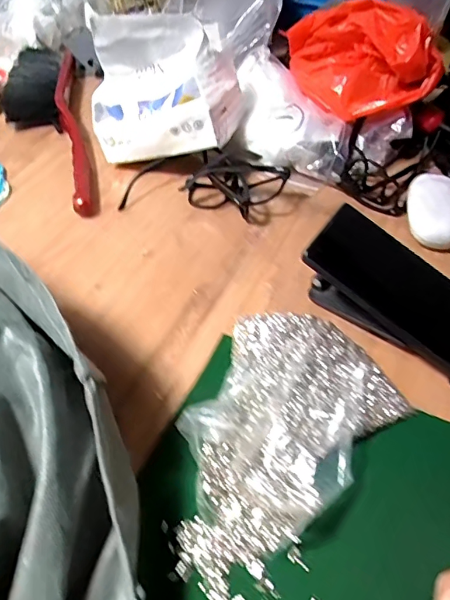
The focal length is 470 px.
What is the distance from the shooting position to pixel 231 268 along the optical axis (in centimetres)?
47.6

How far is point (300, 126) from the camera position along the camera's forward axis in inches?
20.84

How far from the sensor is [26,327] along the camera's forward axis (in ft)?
1.081

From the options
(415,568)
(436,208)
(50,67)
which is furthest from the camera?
(50,67)

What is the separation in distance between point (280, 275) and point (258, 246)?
1.83 inches

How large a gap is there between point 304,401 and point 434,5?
564 millimetres

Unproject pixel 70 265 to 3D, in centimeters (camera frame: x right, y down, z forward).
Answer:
(-16.1, -3.6, 48.6)

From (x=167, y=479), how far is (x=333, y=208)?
0.340 meters

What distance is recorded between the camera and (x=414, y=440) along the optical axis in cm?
35.6

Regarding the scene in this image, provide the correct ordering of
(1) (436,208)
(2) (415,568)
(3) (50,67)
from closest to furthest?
(2) (415,568)
(1) (436,208)
(3) (50,67)

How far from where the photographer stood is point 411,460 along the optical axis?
13.71 inches

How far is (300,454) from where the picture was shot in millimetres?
338

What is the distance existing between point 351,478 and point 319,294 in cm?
17.0

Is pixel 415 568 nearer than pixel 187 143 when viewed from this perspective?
Yes

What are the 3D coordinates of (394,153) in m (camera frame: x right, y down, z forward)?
(0.214, -0.185, 0.590)

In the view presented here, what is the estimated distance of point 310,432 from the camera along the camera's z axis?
1.137 feet

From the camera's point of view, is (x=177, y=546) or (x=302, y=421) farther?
(x=302, y=421)

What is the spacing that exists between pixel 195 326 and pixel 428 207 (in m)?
0.266

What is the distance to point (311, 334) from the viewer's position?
380mm

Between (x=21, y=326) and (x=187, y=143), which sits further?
(x=187, y=143)

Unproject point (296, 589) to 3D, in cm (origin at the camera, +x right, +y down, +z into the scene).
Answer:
(4.5, 18.3, 30.0)

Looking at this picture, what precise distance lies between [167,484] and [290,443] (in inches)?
3.73

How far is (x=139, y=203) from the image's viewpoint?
53.7 centimetres
